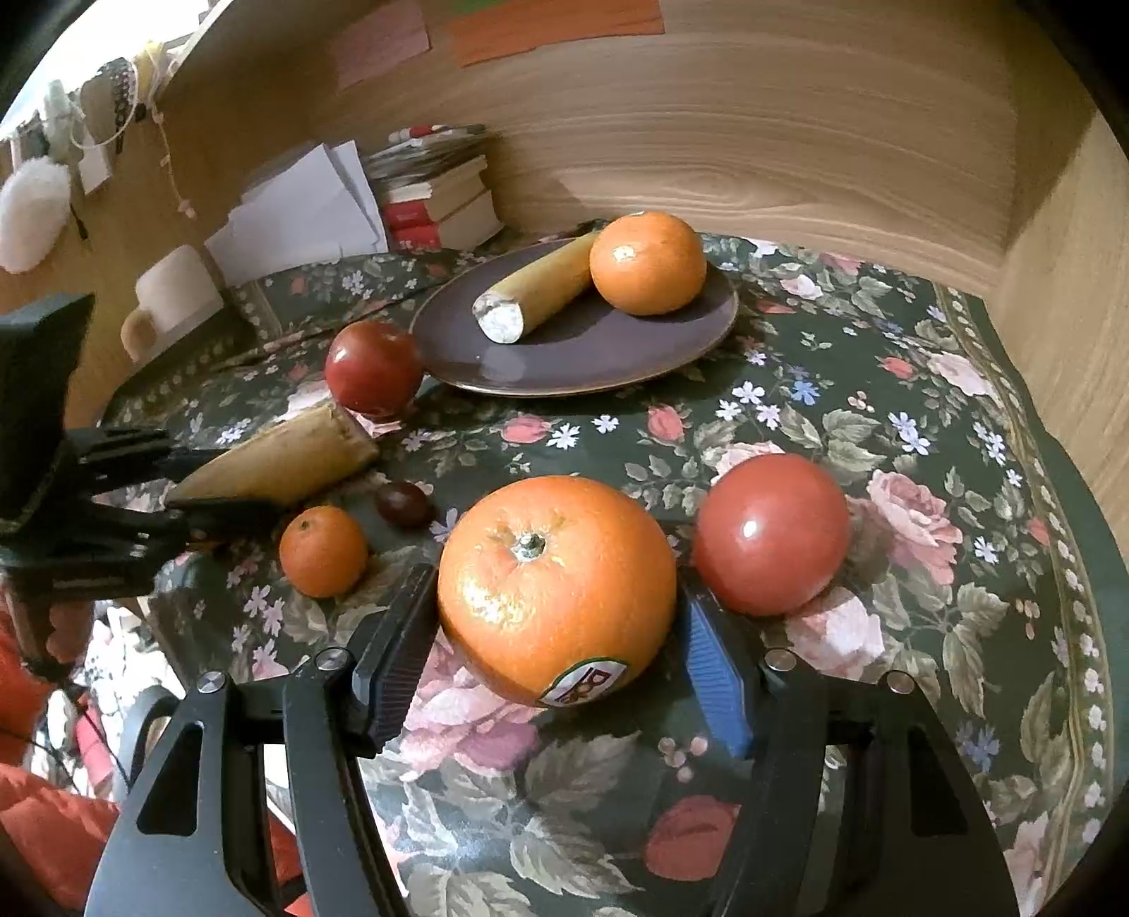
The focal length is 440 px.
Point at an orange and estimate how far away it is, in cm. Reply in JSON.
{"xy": [554, 571], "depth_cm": 9.0}
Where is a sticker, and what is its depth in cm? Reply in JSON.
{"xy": [590, 679], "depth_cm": 8.6}
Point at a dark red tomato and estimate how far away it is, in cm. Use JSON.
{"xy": [774, 523], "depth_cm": 9.8}
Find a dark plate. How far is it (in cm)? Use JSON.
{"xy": [590, 348], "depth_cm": 22.7}
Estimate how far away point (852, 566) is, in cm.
12.1
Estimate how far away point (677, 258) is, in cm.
19.9
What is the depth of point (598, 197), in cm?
36.3
